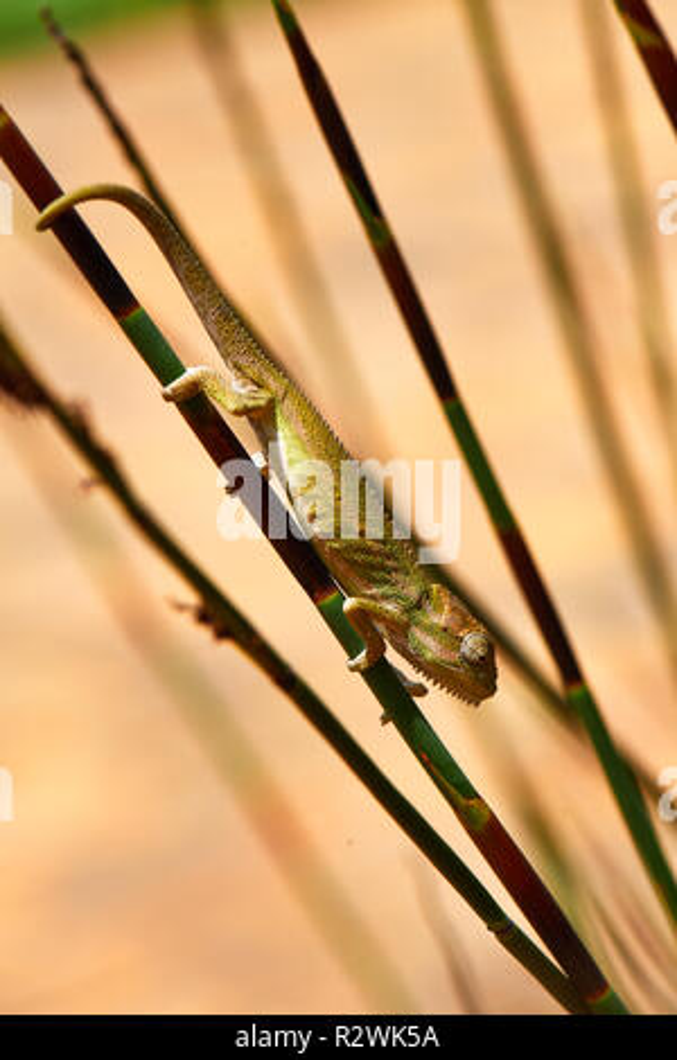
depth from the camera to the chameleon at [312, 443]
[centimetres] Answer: 50.3
